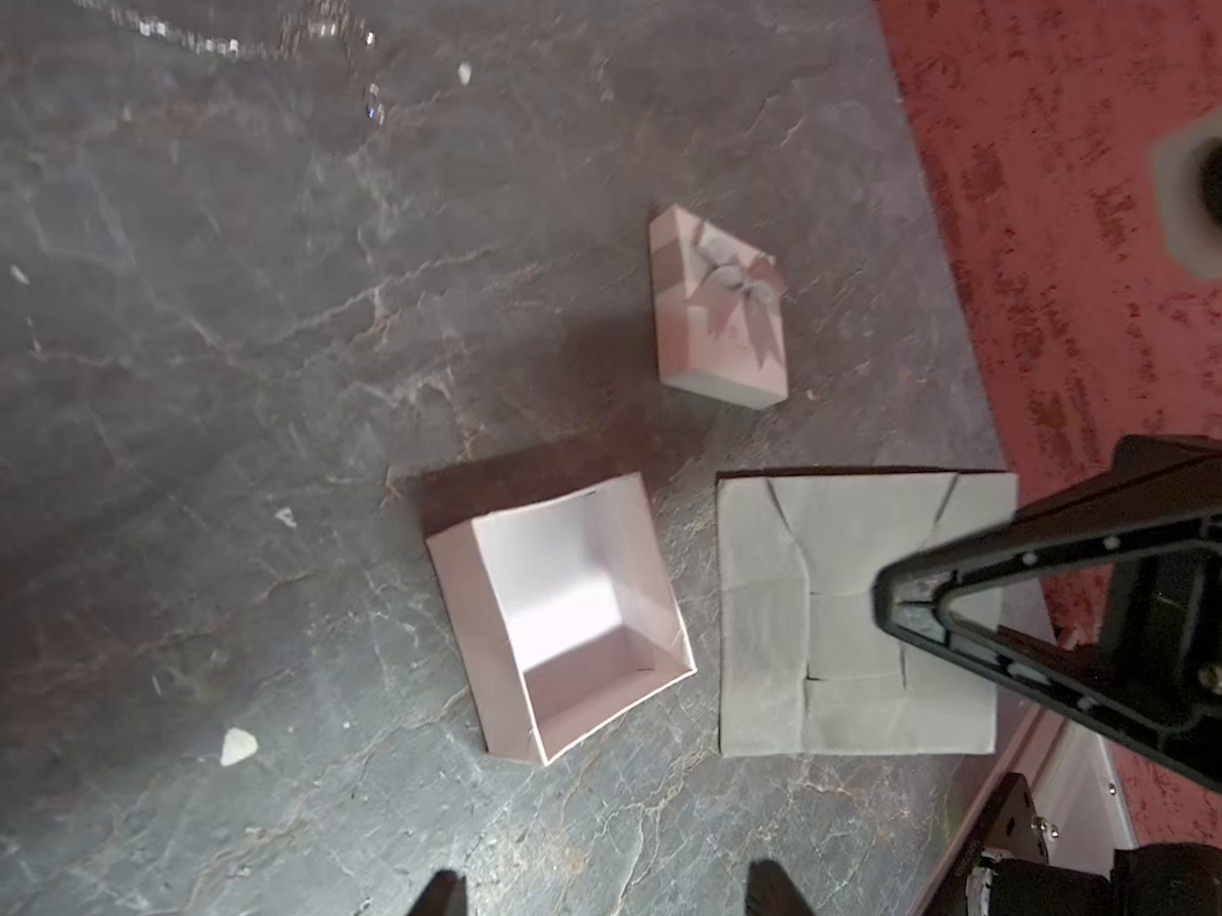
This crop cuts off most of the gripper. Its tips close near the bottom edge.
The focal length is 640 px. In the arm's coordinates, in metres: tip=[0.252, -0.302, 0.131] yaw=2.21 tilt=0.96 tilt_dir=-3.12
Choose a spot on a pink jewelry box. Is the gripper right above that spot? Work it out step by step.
Pink jewelry box: pixel (563, 612)
Where the gripper would land: (350, 812)
Error right in the image ≈ 0.071 m
Error up in the image ≈ 0.061 m
Image right, in the arm's axes = (cos(yaw), sin(yaw)) = (cos(2.21), sin(2.21)) = (-0.597, 0.803)
Image up, in the arm's axes = (-sin(yaw), cos(yaw)) = (-0.803, -0.597)
Move = error right × image right + error up × image up = 0.071 × (-0.597, 0.803) + 0.061 × (-0.803, -0.597) = (-0.091, 0.021) m
Target = tip + move = (0.252, -0.302) + (-0.091, 0.021) = (0.161, -0.281) m
Length of the move = √((-0.091)² + 0.021²) = 0.093 m
Lined up (within 0.02 m)? 0.093 ≥ 0.02, so no
